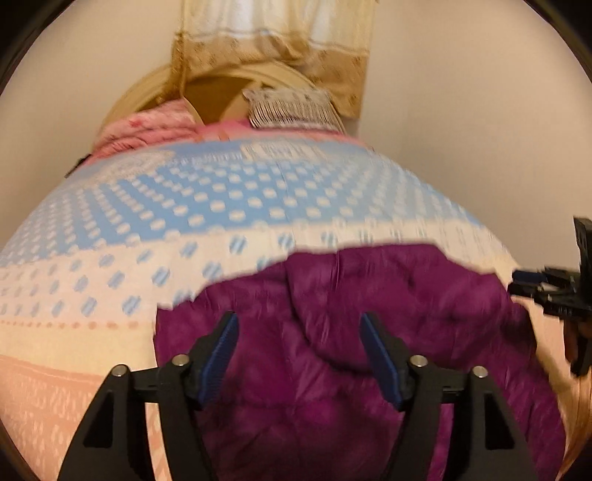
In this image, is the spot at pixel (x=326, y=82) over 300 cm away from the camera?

nope

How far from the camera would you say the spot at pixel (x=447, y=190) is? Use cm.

138.1 cm

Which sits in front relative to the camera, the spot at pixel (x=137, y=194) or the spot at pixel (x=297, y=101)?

the spot at pixel (x=137, y=194)

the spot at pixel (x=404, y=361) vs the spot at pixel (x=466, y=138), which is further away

the spot at pixel (x=466, y=138)

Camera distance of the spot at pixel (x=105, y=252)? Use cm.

28.1 cm

